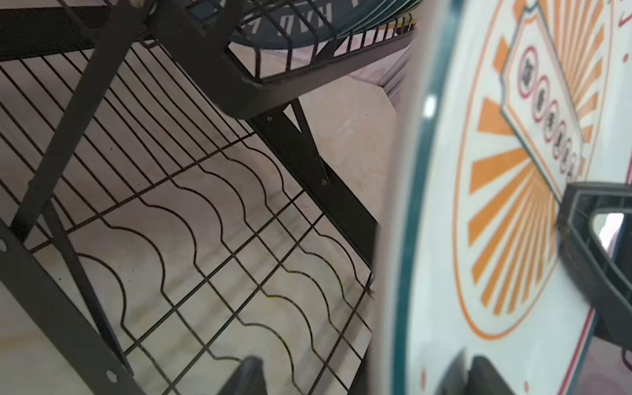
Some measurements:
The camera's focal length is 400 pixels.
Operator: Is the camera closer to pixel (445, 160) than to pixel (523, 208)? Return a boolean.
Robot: true
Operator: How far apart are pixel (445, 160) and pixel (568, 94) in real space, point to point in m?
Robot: 0.070
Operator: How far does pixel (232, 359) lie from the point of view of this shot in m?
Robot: 0.344
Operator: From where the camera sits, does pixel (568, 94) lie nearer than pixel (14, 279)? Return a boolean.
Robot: true
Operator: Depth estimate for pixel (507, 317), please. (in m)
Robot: 0.110
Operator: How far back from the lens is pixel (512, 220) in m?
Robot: 0.098
